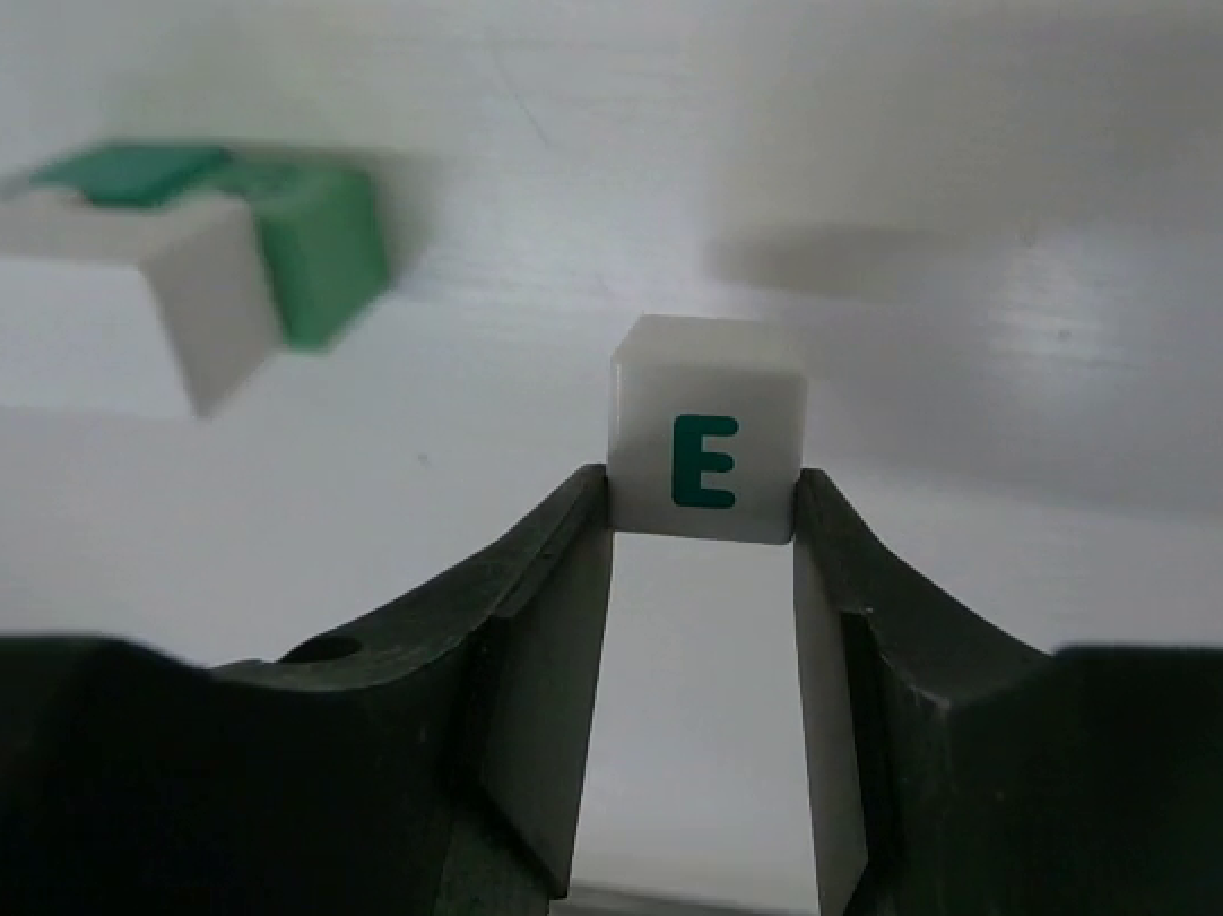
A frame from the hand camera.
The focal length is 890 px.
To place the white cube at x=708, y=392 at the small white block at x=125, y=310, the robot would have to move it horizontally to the left in the image.
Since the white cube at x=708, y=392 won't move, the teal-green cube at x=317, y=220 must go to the right in the image to meet it.
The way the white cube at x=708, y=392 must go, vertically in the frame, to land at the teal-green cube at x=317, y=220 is up.
